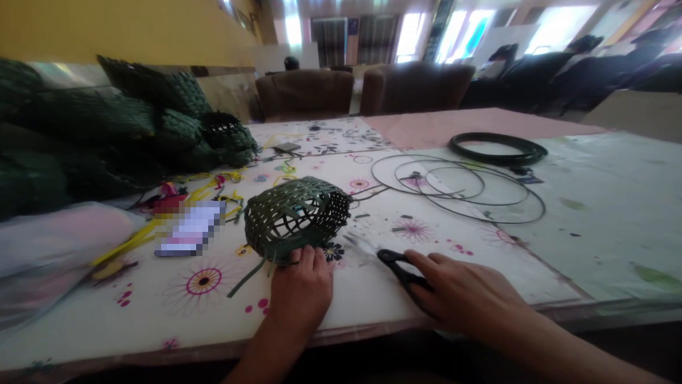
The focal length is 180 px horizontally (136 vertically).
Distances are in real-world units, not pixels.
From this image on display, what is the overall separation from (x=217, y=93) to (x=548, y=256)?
2044 millimetres

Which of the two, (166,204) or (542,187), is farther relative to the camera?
(542,187)

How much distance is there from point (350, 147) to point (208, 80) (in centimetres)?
144.4

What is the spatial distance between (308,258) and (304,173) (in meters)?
0.369

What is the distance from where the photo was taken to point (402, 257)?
0.899ft

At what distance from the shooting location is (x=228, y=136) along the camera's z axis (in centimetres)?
59.9

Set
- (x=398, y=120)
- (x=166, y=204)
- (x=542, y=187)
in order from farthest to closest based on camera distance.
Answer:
(x=398, y=120) > (x=542, y=187) > (x=166, y=204)

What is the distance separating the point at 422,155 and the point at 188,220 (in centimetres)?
71.9

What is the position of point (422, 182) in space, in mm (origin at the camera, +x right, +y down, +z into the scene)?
(215, -33, 507)

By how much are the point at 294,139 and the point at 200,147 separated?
39.9cm

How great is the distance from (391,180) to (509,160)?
0.427m

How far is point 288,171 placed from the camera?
558 mm

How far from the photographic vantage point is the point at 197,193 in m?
0.455

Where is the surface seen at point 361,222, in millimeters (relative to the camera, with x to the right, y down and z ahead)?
(42, 87, 381)

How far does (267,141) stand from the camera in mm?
778

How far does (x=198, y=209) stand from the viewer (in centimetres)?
35.0

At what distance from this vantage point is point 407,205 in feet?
1.391

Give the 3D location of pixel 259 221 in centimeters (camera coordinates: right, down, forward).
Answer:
(-9.7, 4.7, 20.0)

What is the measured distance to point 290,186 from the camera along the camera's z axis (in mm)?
234

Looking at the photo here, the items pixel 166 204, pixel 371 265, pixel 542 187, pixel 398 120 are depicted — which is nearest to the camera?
pixel 371 265

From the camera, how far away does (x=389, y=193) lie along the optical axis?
0.458 m
